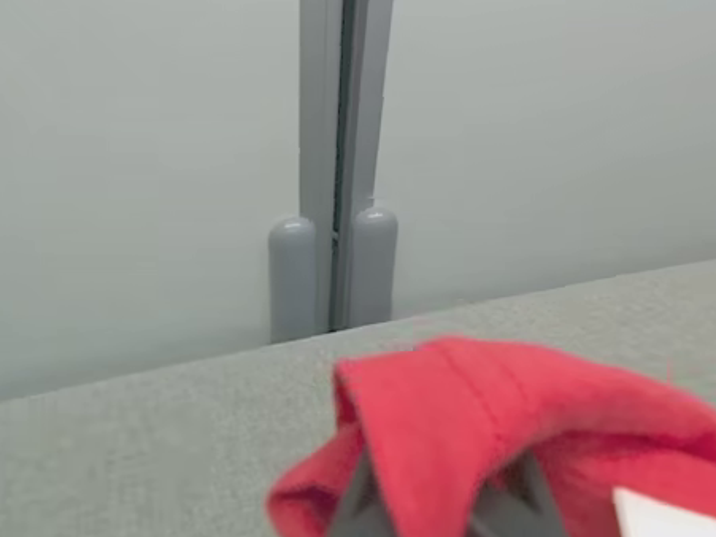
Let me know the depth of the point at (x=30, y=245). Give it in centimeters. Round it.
60
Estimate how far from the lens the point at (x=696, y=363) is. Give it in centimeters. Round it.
36
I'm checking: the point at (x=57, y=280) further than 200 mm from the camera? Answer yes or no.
Yes.
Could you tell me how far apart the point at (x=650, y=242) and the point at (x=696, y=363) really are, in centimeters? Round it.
47
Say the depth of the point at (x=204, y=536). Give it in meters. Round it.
0.27
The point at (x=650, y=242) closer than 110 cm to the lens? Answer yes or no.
Yes.
